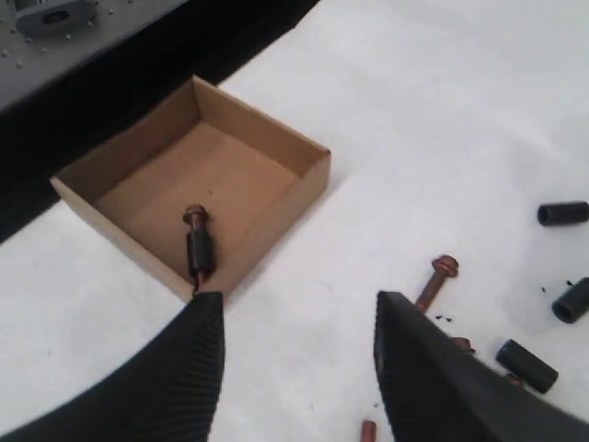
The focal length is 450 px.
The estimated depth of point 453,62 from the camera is 0.470 metres.
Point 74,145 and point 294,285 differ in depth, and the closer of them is point 294,285.
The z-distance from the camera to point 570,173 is 0.391 metres.
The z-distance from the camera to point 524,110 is 0.432 metres.
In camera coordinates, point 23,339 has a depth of 0.317 metres.
